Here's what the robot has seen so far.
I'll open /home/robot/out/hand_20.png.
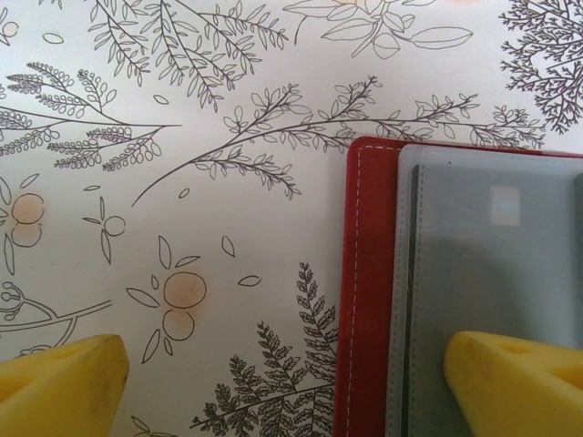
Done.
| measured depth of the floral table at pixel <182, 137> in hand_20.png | 115 mm |
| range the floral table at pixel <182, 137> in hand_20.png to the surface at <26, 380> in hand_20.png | 76 mm |
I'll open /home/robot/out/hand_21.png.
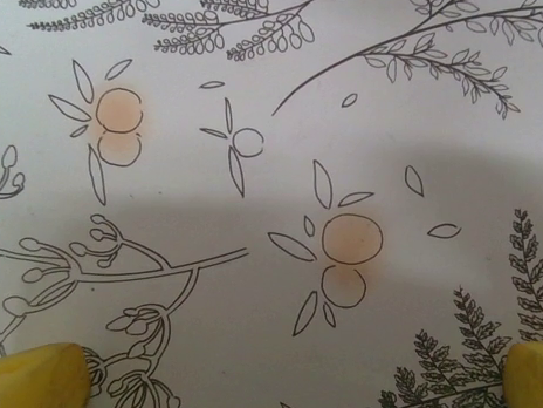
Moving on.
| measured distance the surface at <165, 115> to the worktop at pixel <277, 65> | 27 mm |
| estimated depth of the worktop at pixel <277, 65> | 99 mm |
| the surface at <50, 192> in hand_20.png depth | 113 mm |
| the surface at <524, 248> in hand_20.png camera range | 97 mm |
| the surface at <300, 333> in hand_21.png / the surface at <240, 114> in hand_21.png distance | 49 mm |
